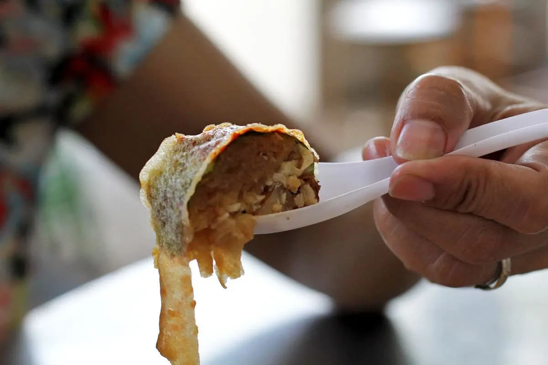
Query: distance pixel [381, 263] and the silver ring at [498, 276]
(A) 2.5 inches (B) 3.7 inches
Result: A
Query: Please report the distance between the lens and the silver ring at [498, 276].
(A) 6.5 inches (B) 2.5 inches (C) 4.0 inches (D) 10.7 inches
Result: D
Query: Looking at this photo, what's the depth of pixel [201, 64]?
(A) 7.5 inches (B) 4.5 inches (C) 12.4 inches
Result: C
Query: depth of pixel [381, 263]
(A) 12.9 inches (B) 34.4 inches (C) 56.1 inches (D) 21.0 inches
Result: A
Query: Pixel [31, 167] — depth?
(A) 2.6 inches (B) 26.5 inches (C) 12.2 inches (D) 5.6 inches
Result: C
